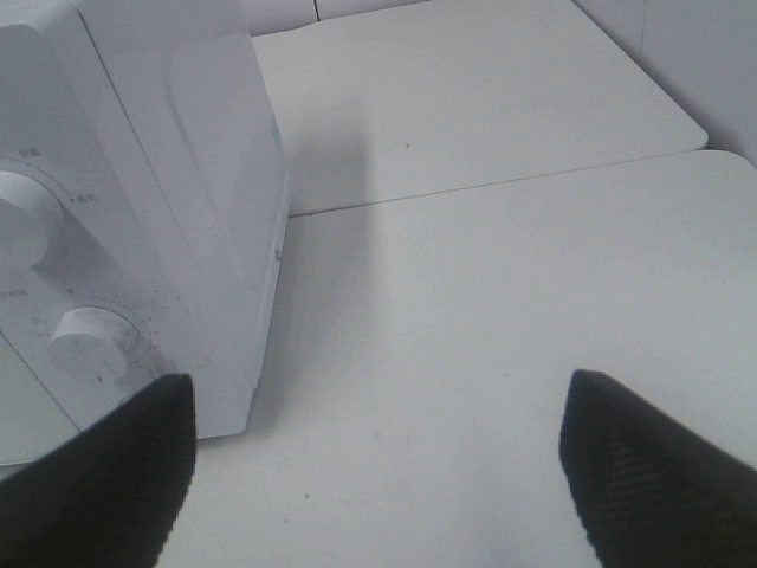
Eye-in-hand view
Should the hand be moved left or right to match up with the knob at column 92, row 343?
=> left
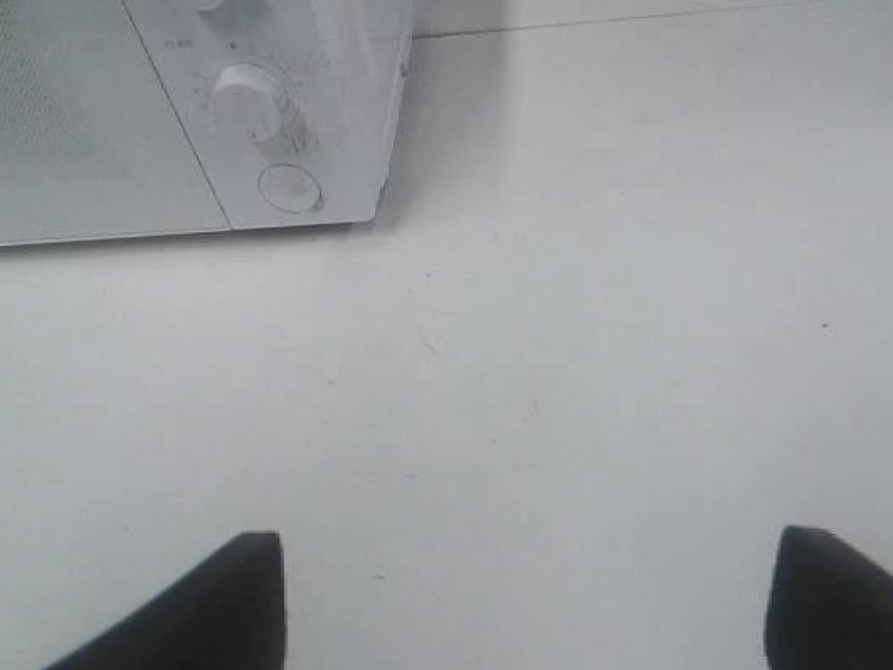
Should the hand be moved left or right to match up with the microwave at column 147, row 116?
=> left
